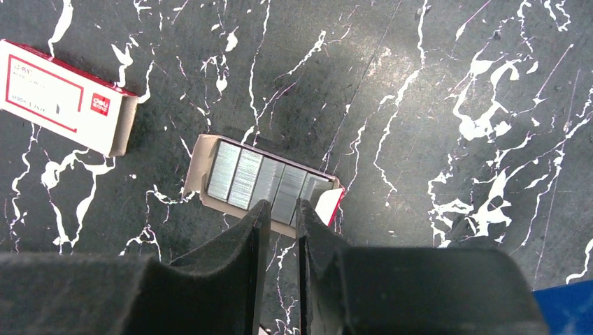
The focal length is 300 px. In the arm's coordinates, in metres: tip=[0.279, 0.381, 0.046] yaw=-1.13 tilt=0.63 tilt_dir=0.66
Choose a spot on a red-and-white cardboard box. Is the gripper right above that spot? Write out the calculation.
Red-and-white cardboard box: pixel (58, 97)
Where the gripper would land: (288, 191)
Gap right in the image ≈ -0.122 m
Gap up in the image ≈ 0.052 m
Image right, in the arm's axes = (cos(yaw), sin(yaw)) = (cos(-1.13), sin(-1.13)) = (0.427, -0.904)
Image up, in the arm's axes = (-sin(yaw), cos(yaw)) = (0.904, 0.427)
Move = gap right × image right + gap up × image up = -0.122 × (0.427, -0.904) + 0.052 × (0.904, 0.427) = (-0.005, 0.132) m
New position = tip + move = (0.279, 0.381) + (-0.005, 0.132) = (0.274, 0.513) m
Distance to move = √((-0.005)² + 0.132²) = 0.132 m
Lined up (within 0.02 m)? 0.132 ≥ 0.02, so no
